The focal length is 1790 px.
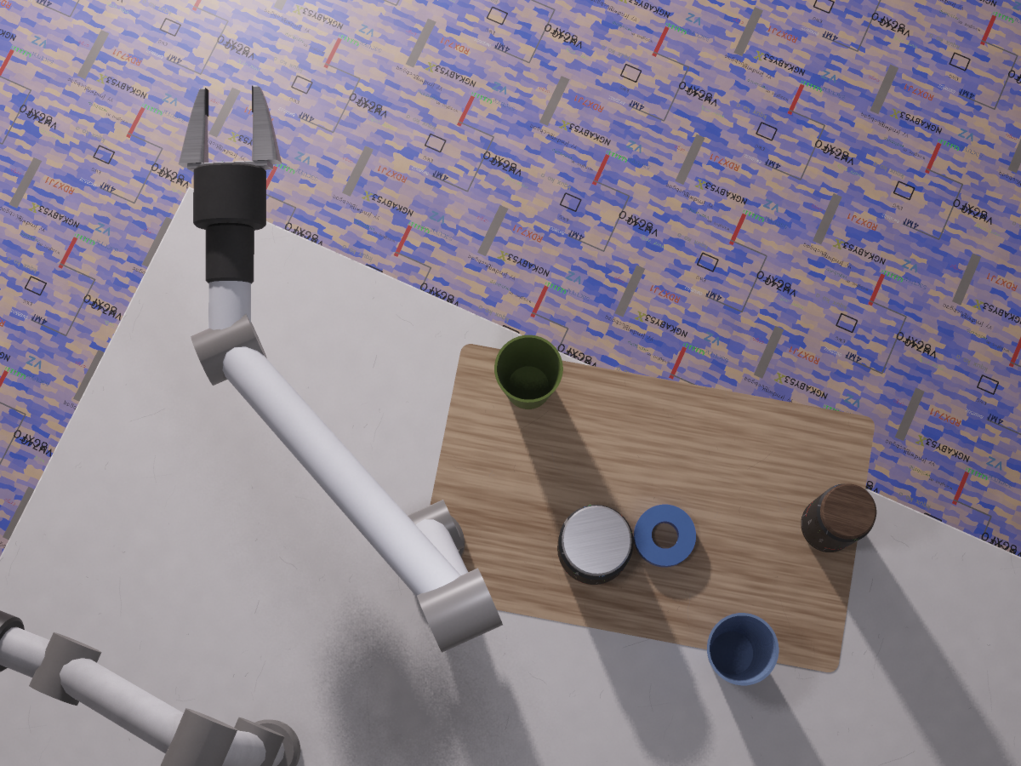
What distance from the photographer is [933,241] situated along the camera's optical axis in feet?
9.572

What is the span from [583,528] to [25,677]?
2.206 feet

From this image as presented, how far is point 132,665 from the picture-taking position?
6.847 feet

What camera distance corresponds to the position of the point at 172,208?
2935 mm

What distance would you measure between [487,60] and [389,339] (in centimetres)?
95.9

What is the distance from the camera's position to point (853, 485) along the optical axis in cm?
197.9

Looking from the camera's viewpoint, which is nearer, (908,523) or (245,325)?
(245,325)

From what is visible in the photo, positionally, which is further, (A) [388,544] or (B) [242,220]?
(B) [242,220]

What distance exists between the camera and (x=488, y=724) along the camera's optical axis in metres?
2.072

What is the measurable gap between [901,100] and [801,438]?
103.2 centimetres

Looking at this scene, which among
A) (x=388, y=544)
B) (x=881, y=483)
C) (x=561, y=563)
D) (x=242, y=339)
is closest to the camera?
(x=388, y=544)

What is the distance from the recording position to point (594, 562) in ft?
6.591

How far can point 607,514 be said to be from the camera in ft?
6.624

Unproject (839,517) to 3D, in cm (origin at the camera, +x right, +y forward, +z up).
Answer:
(36.1, 197.2, -14.8)

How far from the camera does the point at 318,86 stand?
9.755 ft

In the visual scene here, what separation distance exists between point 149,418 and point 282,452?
0.166 m

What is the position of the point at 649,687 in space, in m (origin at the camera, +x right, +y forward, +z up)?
(0.161, 2.079, -0.352)

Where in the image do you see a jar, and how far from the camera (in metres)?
(595, 544), 2.013 metres
